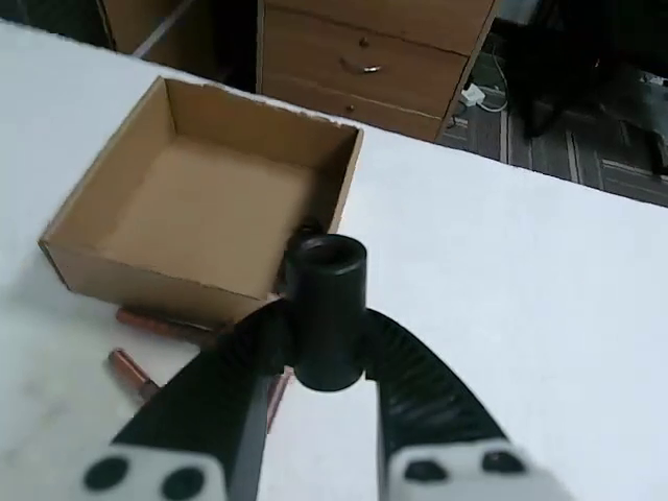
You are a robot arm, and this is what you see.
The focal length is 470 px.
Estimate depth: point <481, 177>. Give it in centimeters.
Point <481, 177> sits about 40 centimeters away.
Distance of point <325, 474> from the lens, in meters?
Around 0.25 meters.
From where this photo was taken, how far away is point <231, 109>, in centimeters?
36 centimeters, roughly.
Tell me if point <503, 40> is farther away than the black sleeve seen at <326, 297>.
Yes
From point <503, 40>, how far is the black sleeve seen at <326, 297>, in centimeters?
The distance is about 208 centimeters.
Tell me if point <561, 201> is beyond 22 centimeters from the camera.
Yes
